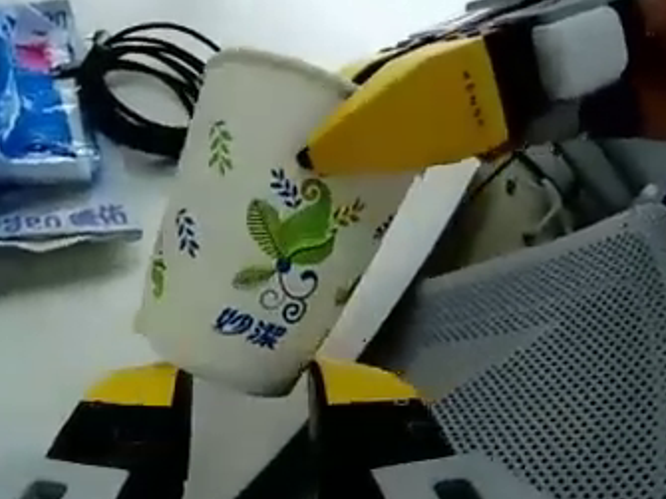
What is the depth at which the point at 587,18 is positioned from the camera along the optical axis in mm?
81

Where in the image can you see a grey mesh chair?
(577, 382)

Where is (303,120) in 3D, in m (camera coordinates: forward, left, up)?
(0.092, 0.006, 0.029)

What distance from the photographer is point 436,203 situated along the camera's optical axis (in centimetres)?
32.0

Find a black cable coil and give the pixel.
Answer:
(140, 72)

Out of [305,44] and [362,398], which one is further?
[305,44]

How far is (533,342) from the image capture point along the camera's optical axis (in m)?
0.183

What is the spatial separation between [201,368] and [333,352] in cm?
11.4

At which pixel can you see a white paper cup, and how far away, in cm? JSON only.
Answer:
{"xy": [269, 213], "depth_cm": 9.5}

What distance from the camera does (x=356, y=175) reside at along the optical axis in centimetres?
10.0

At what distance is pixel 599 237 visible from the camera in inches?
7.49

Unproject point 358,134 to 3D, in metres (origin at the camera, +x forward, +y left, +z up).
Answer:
(0.090, -0.006, 0.025)

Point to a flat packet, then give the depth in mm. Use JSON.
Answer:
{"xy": [30, 225], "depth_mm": 144}

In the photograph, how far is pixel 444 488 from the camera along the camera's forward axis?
6.4 centimetres

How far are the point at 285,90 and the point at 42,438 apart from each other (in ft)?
0.507

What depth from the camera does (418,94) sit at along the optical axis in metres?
0.087

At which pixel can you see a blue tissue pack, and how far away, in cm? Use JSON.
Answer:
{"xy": [0, 94], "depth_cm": 14.6}

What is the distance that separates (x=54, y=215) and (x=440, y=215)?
25.8cm

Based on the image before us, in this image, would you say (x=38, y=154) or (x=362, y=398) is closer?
(x=362, y=398)

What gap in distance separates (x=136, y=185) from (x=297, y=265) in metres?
0.147

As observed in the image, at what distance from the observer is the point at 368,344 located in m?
0.232

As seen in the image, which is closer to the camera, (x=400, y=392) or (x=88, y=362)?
(x=400, y=392)
